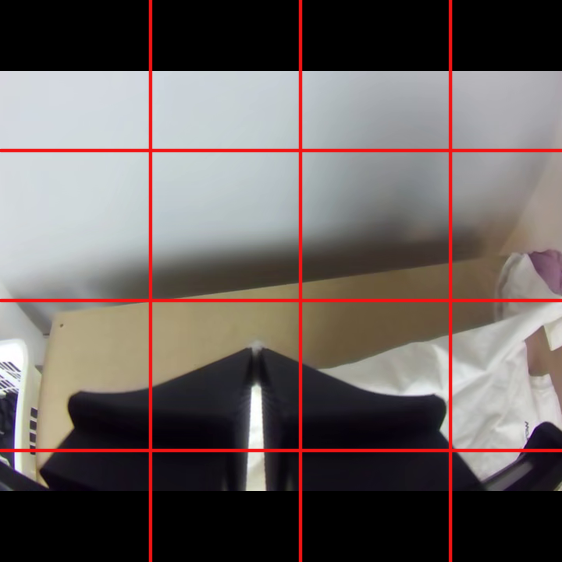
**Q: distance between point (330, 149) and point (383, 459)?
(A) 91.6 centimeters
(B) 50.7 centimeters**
(B)

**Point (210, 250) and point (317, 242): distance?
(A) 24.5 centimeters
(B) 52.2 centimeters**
(A)

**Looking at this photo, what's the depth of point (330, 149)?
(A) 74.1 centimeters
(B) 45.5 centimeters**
(B)

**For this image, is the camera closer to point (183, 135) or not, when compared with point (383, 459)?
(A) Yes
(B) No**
(B)

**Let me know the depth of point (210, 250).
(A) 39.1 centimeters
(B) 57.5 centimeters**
(B)

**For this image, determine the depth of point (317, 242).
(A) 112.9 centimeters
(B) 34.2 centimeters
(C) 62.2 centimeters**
(C)

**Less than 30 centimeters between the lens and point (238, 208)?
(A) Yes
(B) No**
(B)

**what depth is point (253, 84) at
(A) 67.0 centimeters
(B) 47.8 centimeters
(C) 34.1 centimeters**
(C)

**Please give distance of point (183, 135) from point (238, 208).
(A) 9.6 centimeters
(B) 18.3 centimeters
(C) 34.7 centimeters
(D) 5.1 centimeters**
(B)

